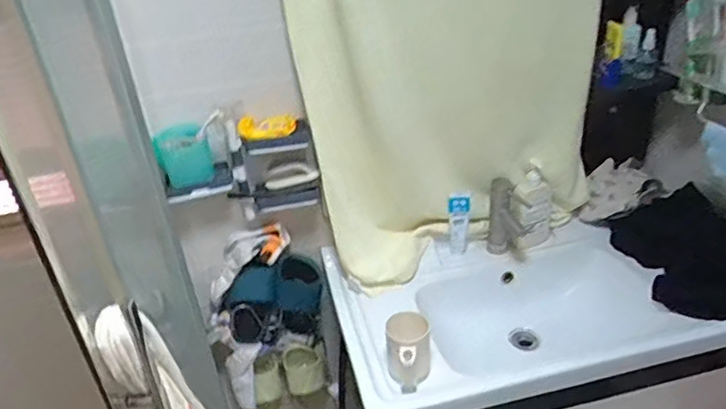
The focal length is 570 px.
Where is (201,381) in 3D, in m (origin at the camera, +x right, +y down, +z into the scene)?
(-0.401, 0.440, 1.427)

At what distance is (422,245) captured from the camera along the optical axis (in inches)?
51.64

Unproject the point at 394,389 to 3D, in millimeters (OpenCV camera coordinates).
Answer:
(55, 322, 1000)

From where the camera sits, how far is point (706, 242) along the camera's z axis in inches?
41.54

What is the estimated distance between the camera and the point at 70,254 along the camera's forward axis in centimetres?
76.5

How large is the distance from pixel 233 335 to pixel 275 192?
1.163ft

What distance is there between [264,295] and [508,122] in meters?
0.650

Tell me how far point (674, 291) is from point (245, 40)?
3.144ft

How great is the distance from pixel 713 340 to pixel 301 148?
2.709ft

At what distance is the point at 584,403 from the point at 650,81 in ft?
1.927

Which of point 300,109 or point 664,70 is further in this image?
point 300,109

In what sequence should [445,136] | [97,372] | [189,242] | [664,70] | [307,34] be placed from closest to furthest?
[97,372] → [664,70] → [307,34] → [189,242] → [445,136]

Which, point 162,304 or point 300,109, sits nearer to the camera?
point 300,109

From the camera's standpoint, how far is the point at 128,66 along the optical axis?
1.039 m

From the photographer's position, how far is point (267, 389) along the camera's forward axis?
136.1 cm

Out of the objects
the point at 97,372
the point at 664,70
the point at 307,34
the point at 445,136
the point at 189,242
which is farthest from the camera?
the point at 445,136

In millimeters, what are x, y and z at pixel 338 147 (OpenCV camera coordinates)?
(-51, -120, 1196)

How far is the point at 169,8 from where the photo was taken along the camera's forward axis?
1.075 m

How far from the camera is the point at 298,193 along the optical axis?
118.9 cm

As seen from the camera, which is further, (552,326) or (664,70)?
(552,326)

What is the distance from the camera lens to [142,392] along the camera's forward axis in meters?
0.856

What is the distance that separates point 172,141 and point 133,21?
239 mm

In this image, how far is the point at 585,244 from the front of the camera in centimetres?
122.5
